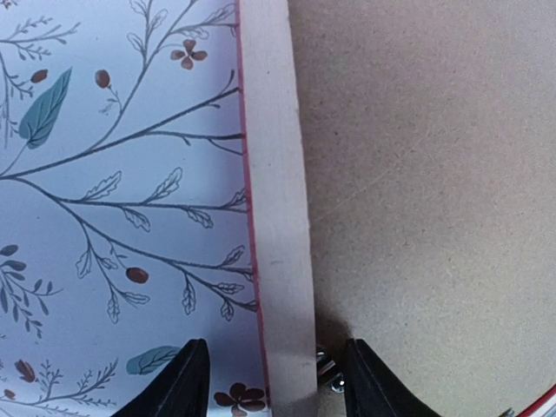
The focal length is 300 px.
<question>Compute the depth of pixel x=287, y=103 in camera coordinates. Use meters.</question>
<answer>0.089 m</answer>
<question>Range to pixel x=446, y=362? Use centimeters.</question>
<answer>10.8 cm</answer>
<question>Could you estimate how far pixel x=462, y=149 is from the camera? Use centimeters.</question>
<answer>10.9 cm</answer>
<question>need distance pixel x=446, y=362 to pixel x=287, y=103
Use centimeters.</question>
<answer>13.0 cm</answer>
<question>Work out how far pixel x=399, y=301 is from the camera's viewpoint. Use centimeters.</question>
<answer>10.4 cm</answer>
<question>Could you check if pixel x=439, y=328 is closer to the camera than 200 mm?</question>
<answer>yes</answer>
